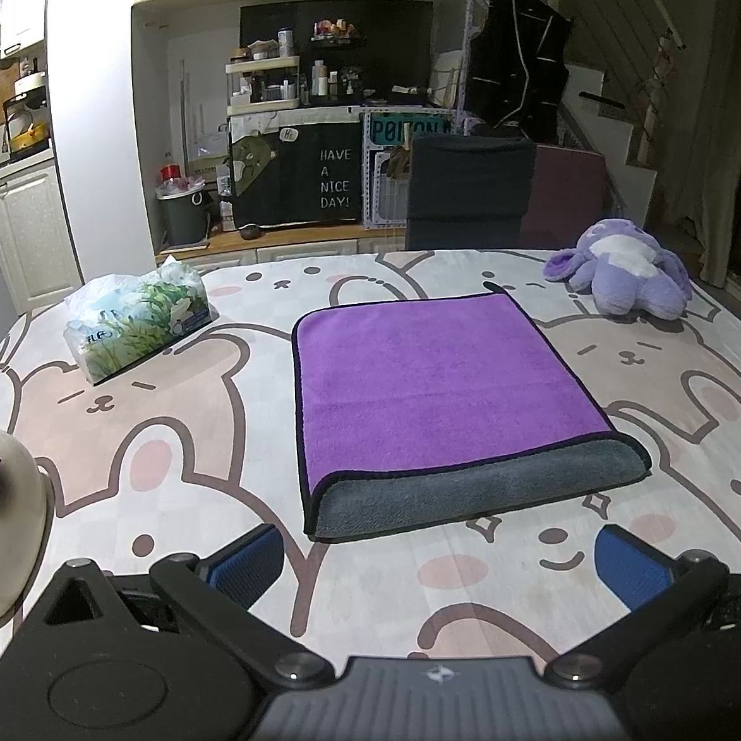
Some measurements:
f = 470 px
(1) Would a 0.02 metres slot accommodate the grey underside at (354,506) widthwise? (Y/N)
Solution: N
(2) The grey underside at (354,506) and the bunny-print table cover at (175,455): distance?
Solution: roughly 0.181 metres
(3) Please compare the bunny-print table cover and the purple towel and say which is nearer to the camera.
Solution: the bunny-print table cover
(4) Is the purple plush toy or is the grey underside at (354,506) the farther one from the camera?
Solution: the purple plush toy
